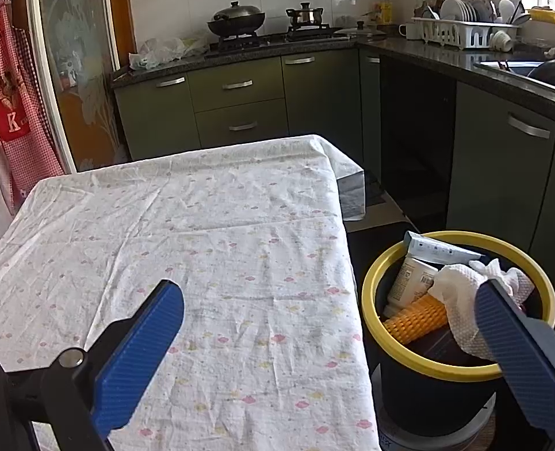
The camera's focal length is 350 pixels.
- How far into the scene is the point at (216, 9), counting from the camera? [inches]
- 71.9 in
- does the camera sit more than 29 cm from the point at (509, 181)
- yes
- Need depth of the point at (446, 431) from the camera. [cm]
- 41.4 cm
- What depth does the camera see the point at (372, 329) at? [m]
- 0.341 m
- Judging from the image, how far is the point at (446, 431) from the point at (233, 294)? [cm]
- 37.5 cm
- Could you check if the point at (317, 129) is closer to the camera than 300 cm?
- yes
